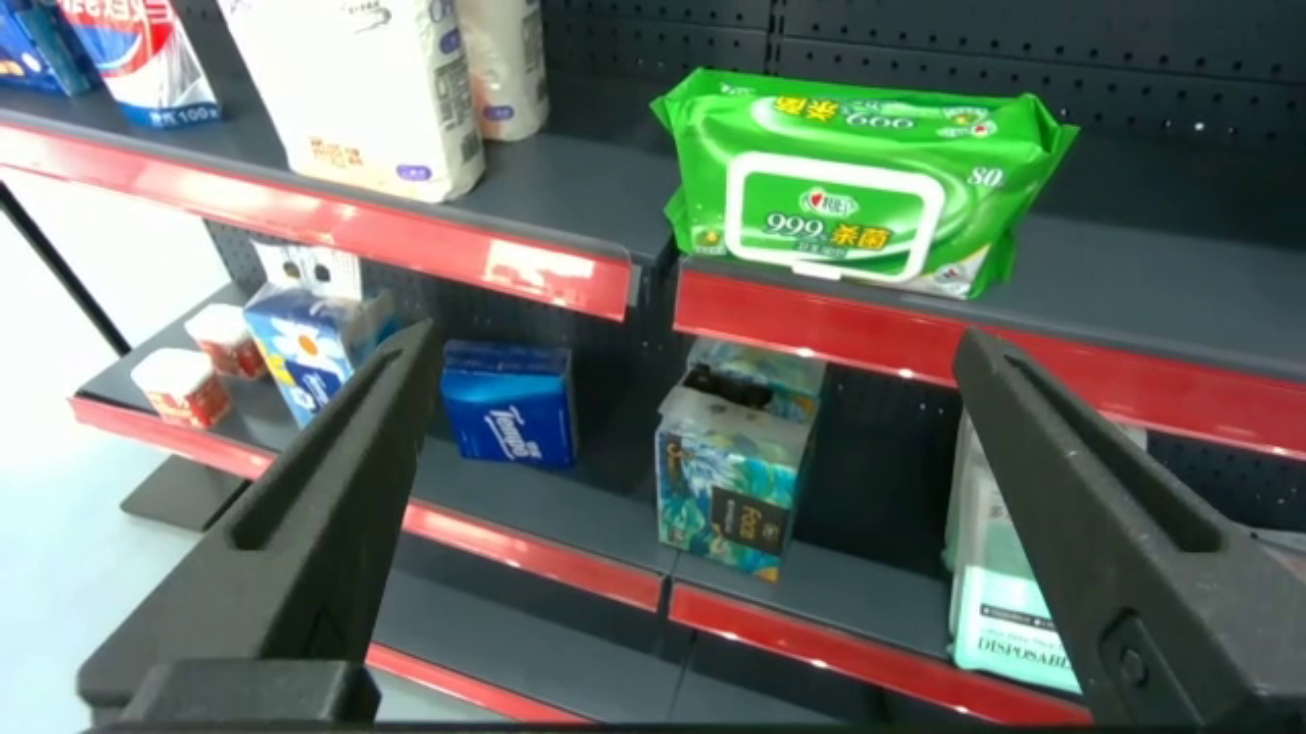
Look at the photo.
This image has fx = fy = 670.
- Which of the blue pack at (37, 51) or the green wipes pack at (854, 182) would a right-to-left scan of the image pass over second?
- The blue pack
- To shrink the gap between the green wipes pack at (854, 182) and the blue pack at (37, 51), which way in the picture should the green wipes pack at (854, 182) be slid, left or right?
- Left
